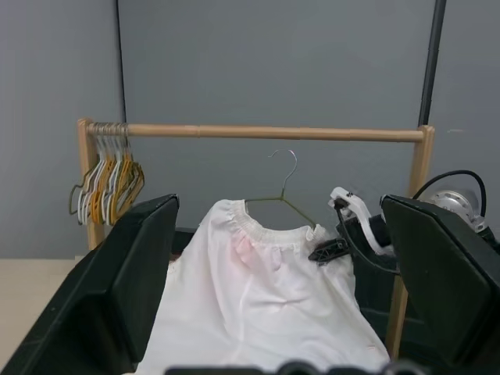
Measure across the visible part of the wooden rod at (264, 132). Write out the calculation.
Physical span ~ 59.9 cm
Edges: (128, 129), (422, 136)
Span in the image = sqrt((422 - 128)**2 + (136 - 129)**2) = 294 px
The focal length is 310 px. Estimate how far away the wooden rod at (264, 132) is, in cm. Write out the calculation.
Distance = focal length * physical span / span in the image = 310 * 59.9 / 294 = 63.2 cm
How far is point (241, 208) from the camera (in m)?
0.538
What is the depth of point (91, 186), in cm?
64.3
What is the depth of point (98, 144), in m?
0.688
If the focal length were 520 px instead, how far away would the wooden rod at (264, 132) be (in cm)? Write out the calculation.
Distance = focal length * physical span / span in the image = 520 * 59.9 / 294 = 105.9 cm
